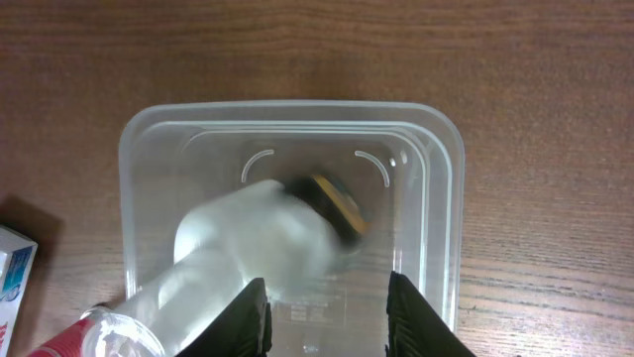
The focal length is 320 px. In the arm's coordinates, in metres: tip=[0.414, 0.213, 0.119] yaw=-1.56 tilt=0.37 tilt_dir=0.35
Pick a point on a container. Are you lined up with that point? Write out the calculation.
Container: at (219, 154)
Spot straight below the gripper: (338, 213)
Gap right in the picture ≈ -0.086 m
Gap up in the picture ≈ 0.040 m
Picture right, in the arm's axes = (cos(yaw), sin(yaw)) = (cos(-1.56), sin(-1.56)) = (0.011, -1.000)
Picture up, in the arm's axes = (-sin(yaw), cos(yaw)) = (1.000, 0.011)
Move = gap right × picture right + gap up × picture up = -0.086 × (0.011, -1.000) + 0.040 × (1.000, 0.011) = (0.039, 0.086) m
Target = tip + move = (0.414, 0.213) + (0.039, 0.086) = (0.453, 0.299) m
Length of the move = √(0.039² + 0.086²) = 0.094 m
Lined up (within 0.02 m)? 0.094 ≥ 0.02, so no
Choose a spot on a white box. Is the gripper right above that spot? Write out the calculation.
White box: at (18, 247)
Spot straight below the gripper: (338, 213)
Gap right in the picture ≈ -0.238 m
Gap up in the picture ≈ -0.030 m
Picture right, in the arm's axes = (cos(yaw), sin(yaw)) = (cos(-1.56), sin(-1.56)) = (0.011, -1.000)
Picture up, in the arm's axes = (-sin(yaw), cos(yaw)) = (1.000, 0.011)
Move = gap right × picture right + gap up × picture up = -0.238 × (0.011, -1.000) + (-0.030) × (1.000, 0.011) = (-0.033, 0.238) m
Target = tip + move = (0.414, 0.213) + (-0.033, 0.238) = (0.381, 0.451) m
Length of the move = √((-0.033)² + 0.238²) = 0.240 m
Lined up (within 0.02 m)? 0.240 ≥ 0.02, so no
